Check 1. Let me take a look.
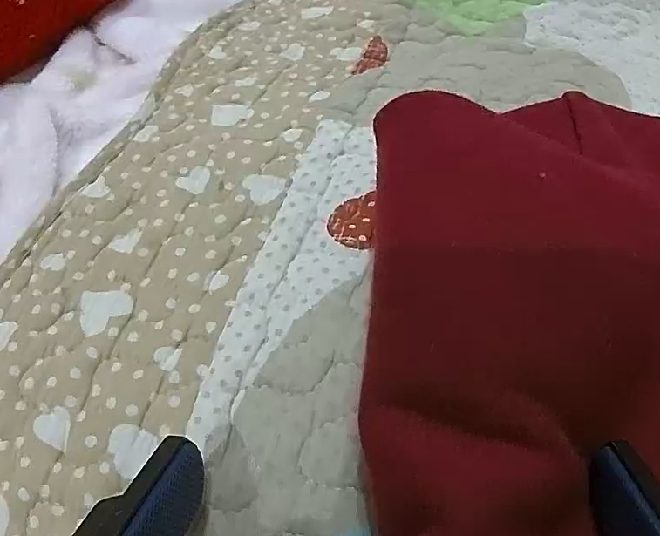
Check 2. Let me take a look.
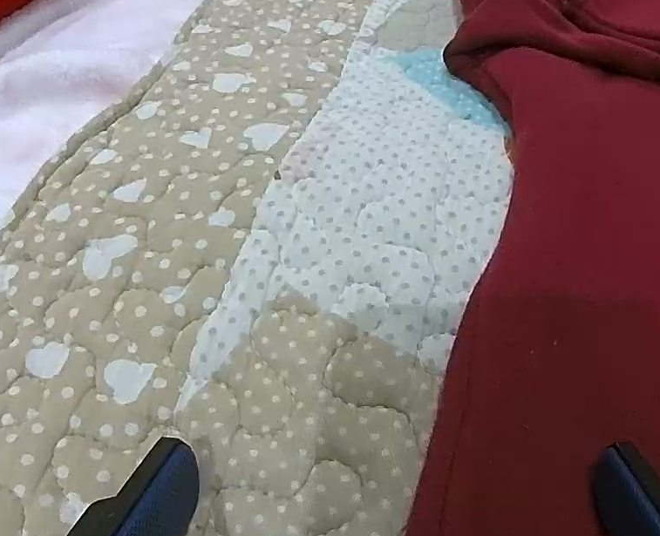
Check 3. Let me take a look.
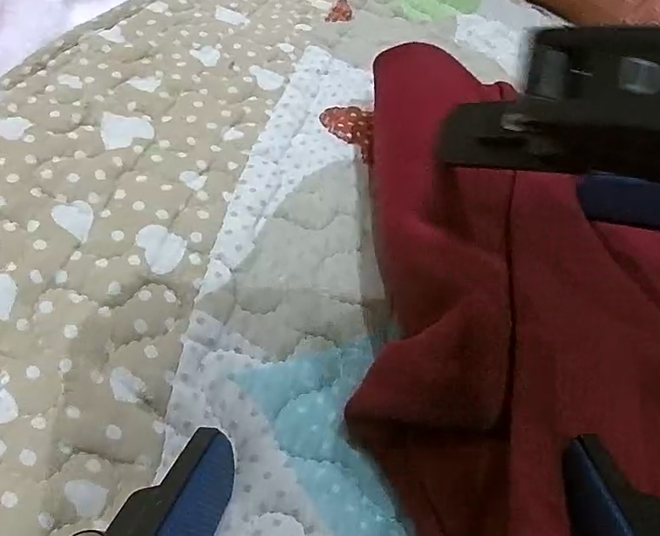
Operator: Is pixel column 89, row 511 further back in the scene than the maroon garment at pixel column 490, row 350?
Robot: No
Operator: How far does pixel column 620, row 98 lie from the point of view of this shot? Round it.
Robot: Roughly 8 centimeters
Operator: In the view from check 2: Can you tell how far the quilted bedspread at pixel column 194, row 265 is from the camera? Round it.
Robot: Roughly 15 centimeters
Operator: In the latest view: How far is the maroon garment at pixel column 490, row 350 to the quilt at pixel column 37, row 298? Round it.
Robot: Roughly 11 centimeters
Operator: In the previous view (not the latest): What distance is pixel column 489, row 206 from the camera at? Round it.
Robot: Roughly 16 centimeters
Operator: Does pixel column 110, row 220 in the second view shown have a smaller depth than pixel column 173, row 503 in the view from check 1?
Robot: No
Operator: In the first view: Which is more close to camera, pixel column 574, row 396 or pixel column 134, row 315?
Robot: Pixel column 574, row 396
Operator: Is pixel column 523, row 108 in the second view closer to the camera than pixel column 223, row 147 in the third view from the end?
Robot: Yes
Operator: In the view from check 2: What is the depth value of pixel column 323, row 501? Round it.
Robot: Roughly 11 centimeters
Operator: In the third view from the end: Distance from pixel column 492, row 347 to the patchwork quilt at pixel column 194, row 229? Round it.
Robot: Roughly 11 centimeters
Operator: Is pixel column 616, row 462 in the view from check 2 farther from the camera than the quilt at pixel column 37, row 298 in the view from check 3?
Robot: No
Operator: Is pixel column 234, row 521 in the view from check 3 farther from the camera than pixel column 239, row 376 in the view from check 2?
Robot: No
